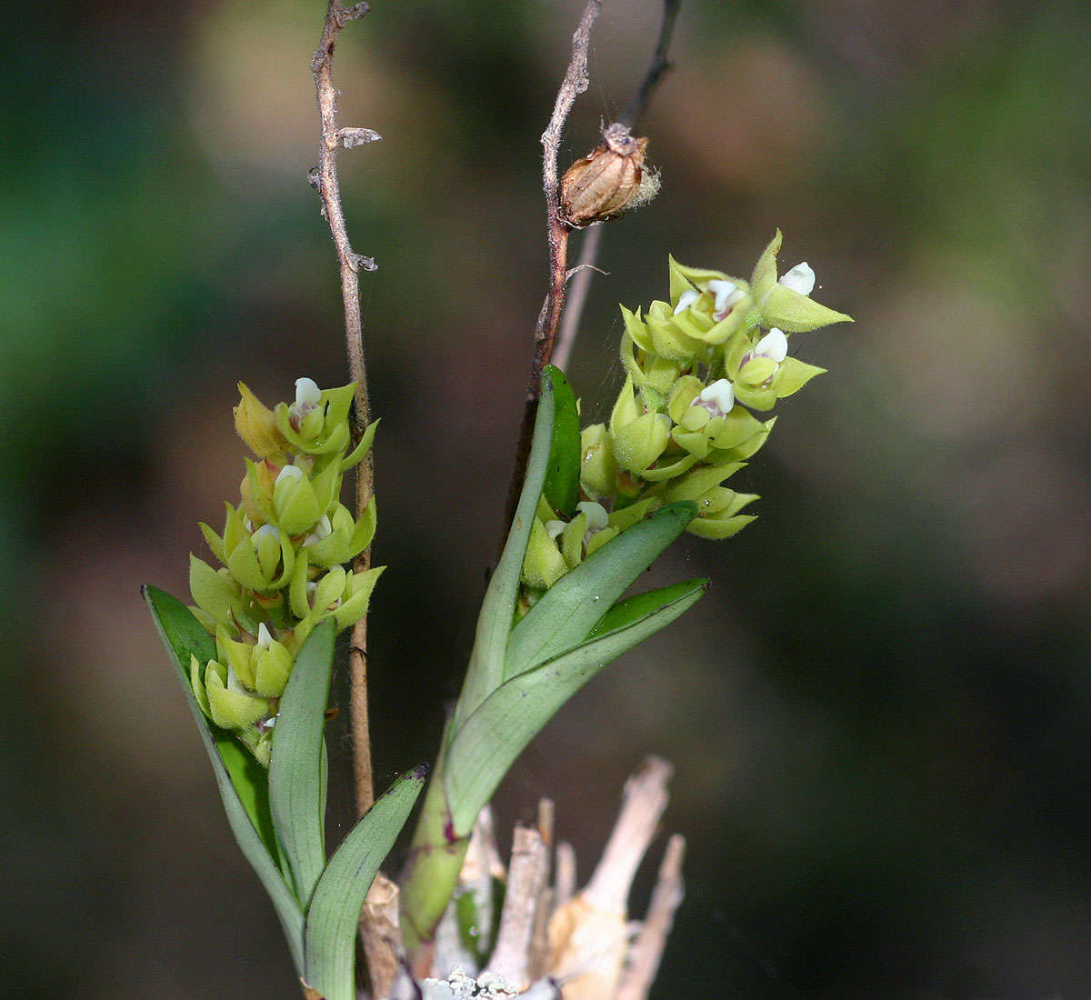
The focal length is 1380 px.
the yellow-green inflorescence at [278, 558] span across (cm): 1.7
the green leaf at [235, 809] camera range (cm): 13.6
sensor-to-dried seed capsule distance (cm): 13.2
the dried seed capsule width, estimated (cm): 0.7
